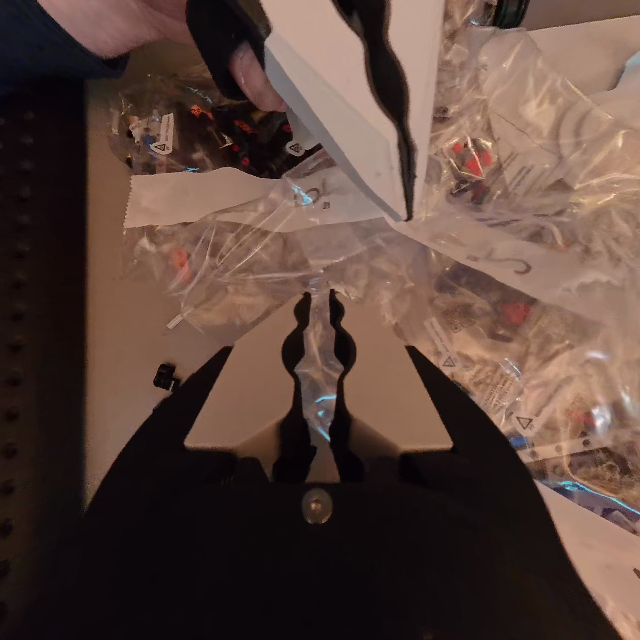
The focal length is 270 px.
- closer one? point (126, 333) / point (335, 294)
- point (335, 294)
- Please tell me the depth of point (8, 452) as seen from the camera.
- roughly 16.5 cm
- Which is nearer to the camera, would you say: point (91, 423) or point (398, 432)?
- point (398, 432)
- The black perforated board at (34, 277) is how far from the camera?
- roughly 18.5 cm
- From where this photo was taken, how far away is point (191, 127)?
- roughly 20.3 cm
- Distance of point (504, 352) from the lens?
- roughly 17.3 cm
